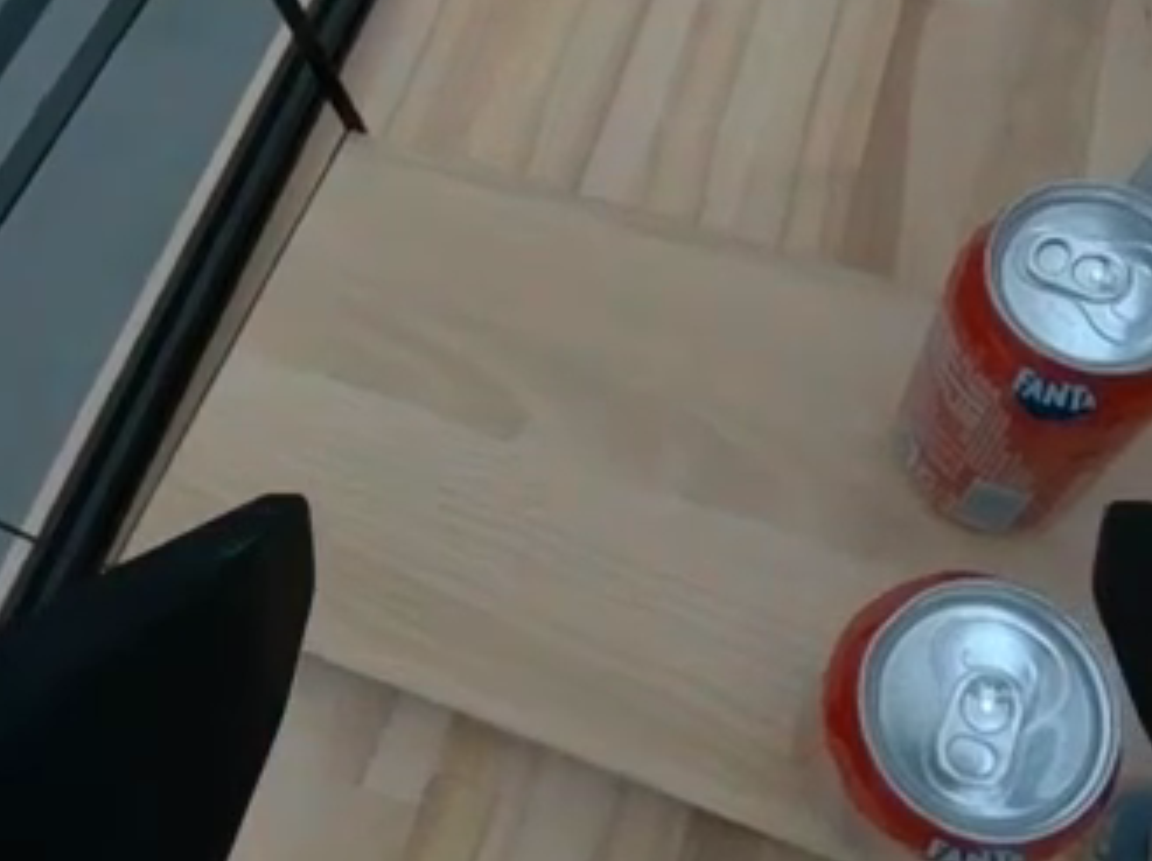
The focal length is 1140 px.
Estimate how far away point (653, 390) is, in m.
0.413
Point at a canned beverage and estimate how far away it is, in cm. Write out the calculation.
Location: (1076, 302)
Endpoints: (958, 263), (1134, 438)
Size in pixels = √((1134 - 958)² + (438 - 263)²) = 248 px
Actual size ≈ 6.4 cm
Depth = focal length · actual size / size in pixels = 1140 · 6.4 / 248 = 29.4 cm
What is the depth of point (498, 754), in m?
0.402
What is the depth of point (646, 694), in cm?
36.6
